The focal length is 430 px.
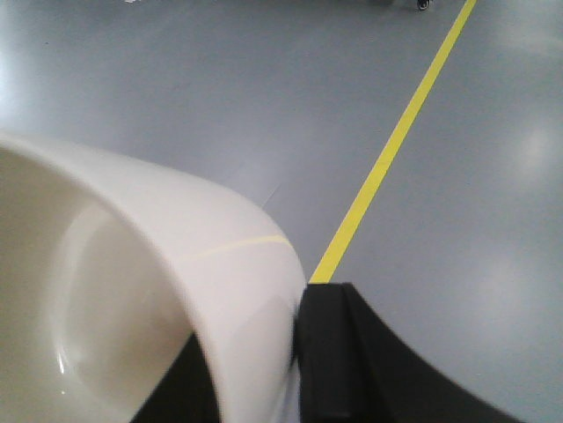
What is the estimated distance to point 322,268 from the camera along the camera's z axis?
1325mm

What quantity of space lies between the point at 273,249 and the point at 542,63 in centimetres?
231.5

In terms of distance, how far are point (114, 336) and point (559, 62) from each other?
238.1 cm

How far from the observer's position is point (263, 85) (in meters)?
2.05

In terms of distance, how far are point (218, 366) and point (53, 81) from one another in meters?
2.50

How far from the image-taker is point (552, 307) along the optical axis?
1180 millimetres

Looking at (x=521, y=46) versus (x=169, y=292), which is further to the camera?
(x=521, y=46)

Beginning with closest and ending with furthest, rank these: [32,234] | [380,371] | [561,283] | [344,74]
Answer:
1. [380,371]
2. [32,234]
3. [561,283]
4. [344,74]

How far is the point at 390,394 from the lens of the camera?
71mm

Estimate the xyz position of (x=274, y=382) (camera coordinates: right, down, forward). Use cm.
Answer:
(-0.1, 4.2, 10.0)

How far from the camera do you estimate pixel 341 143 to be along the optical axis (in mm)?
1712

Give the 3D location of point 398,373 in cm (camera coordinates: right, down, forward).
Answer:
(2.1, 3.1, 7.8)

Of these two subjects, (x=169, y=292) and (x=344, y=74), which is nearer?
(x=169, y=292)

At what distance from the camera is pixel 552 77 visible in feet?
6.33

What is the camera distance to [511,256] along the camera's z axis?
130.2 centimetres

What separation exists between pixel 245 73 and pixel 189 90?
28.8cm

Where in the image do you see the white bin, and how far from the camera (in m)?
(132, 290), 0.159 m

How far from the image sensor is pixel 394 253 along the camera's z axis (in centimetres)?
133.6
